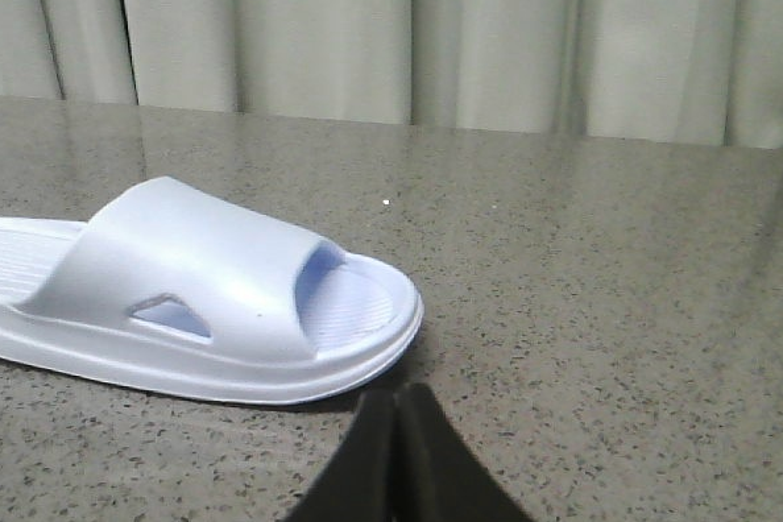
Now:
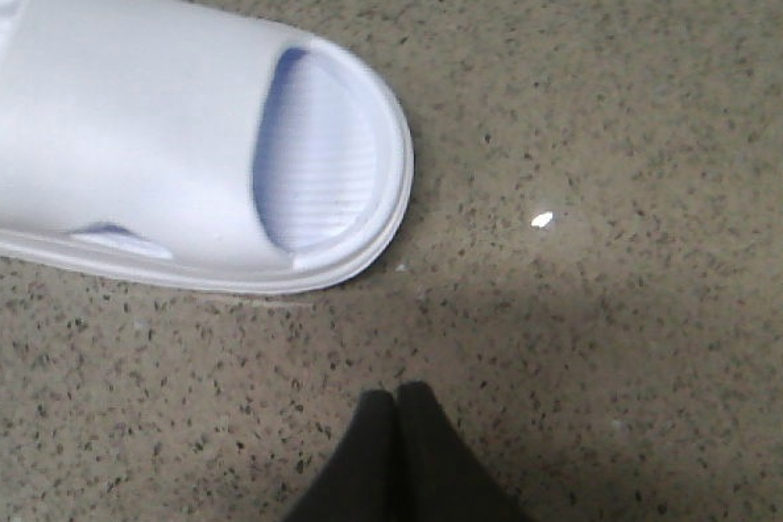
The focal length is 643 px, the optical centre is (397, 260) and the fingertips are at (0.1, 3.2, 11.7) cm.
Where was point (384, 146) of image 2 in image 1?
[400, 295]
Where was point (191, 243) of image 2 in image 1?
[236, 317]
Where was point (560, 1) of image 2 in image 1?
[532, 276]
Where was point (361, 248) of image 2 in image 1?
[376, 349]
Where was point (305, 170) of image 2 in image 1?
[332, 318]
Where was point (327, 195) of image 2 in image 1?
[349, 328]
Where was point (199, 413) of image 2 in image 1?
[192, 493]
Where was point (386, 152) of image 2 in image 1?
[401, 297]
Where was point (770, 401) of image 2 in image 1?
out of view
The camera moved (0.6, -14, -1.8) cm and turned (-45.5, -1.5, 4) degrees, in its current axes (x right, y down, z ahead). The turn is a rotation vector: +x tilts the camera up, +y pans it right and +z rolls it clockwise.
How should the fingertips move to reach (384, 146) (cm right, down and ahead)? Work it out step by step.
Match in image 1: (400, 295)
Lens distortion: small
With the camera's turn undone = (400, 295) rotated by (45.5, 1.5, -4) degrees = (402, -328)
Disparity in y = -328 − 146 = -474 px
Pixels from centre = -328 − 260 = -588 px
Depth = (focal length × move down − pixels from centre × move ahead) / disparity = (643 × (-14) − (-588) × (-1.8)) / (-474) = (-9002 − 1058.4) / (-474) = -10060.4 / (-474) = 21.2 cm
Right of the camera = (x − centre x) × depth / focal length = (384 − 397) × 21.2 / 643 = -0.4 cm
Down from the camera = (y − centre y) × depth / focal length = (146 − 260) × 21.2 / 643 = -3.8 cm
From the fingertips = (right, down, depth) − fingertips = (-0.4, -3.8, 21.2) − (0.1, 3.2, 11.7) = (-0.5, -7.0, 9.5) cm
Is that point where the fingertips would close? no
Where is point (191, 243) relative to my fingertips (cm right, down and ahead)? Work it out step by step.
Match in image 1: (236, 317)
Lens distortion: small
With the camera's turn undone = (236, 317) rotated by (45.5, 1.5, -4) degrees = (193, -269)
Disparity in y = -269 − 243 = -512 px
Pixels from centre = -269 − 260 = -529 px
Depth = (focal length × move down − pixels from centre × move ahead) / disparity = (643 × (-14) − (-529) × (-1.8)) / (-512) = (-9002 − 952.2) / (-512) = -9954.2 / (-512) = 19.4 cm
Right of the camera = (x − centre x) × depth / focal length = (191 − 397) × 19.4 / 643 = -6.2 cm
Down from the camera = (y − centre y) × depth / focal length = (243 − 260) × 19.4 / 643 = -0.5 cm
From the fingertips = (right, down, depth) − fingertips = (-6.2, -0.5, 19.4) − (0.1, 3.2, 11.7) = (-6.3, -3.7, 7.7) cm
Is that point where the fingertips would close? no
